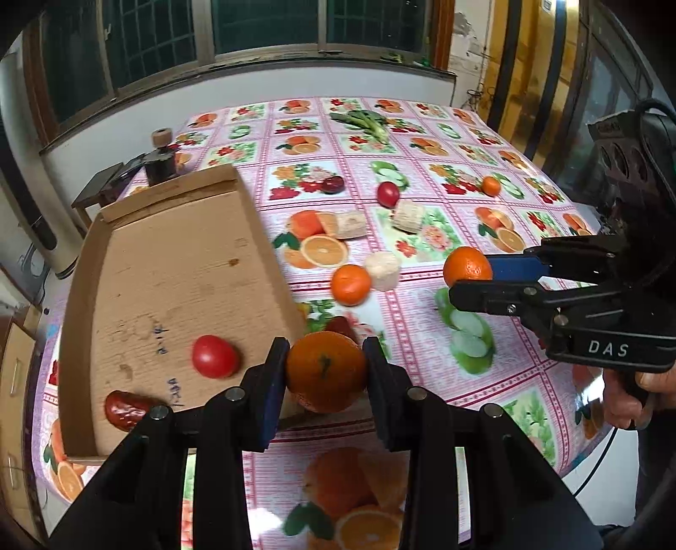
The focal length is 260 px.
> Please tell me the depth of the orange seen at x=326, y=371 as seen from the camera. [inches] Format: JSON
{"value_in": 4}
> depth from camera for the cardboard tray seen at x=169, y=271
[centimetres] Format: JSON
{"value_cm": 23}
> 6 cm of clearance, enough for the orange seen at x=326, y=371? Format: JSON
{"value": true}
